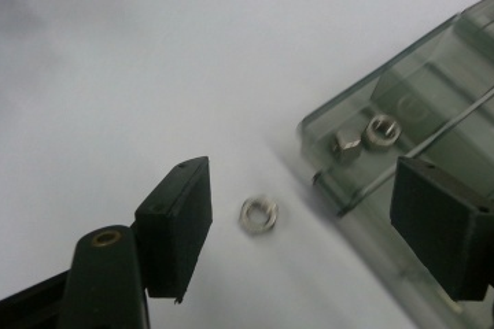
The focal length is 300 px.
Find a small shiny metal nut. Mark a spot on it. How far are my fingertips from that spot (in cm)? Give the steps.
Where the fingertips would meet: at (297, 181), depth ≈ 11.2 cm
Small shiny metal nut: at (382, 132), depth ≈ 19.1 cm
Forward = object depth - fingertip depth = 19.1 - 11.2 = 7.9 cm
Right of the fingertips ≈ 6.1 cm
Down from the fingertips ≈ -2.7 cm
Total distance = √(forward² + right² + down²) = √(7.9² + 6.1² + (-2.7)²) = 10.3 cm
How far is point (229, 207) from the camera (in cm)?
18.6
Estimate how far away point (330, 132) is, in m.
0.197
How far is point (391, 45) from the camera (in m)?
0.228
